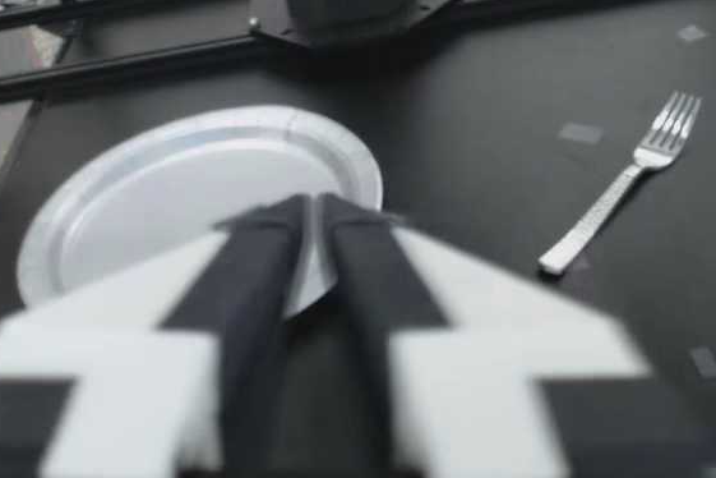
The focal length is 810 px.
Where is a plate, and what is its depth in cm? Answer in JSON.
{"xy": [158, 189], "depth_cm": 67.2}
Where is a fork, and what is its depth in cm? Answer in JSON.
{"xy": [657, 151], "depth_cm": 58.3}
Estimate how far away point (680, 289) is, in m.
0.480
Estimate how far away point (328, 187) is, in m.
0.626
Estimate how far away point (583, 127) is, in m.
0.629
